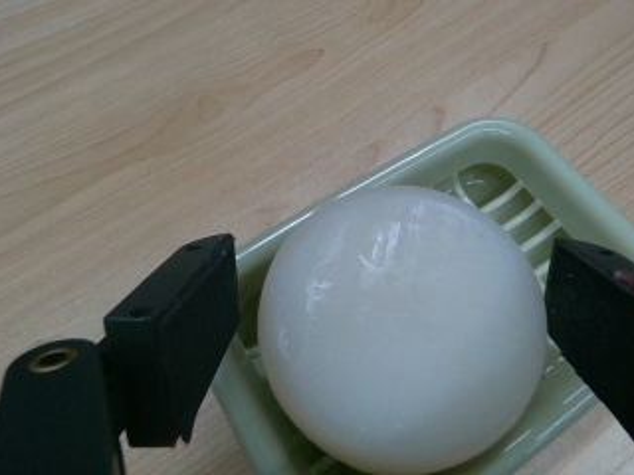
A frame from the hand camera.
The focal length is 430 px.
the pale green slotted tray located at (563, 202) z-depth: 0.13 meters
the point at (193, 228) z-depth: 0.16 meters
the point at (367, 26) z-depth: 0.20 meters
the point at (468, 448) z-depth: 0.08 meters
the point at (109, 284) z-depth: 0.16 meters
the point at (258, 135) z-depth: 0.18 meters
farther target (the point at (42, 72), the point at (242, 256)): the point at (42, 72)
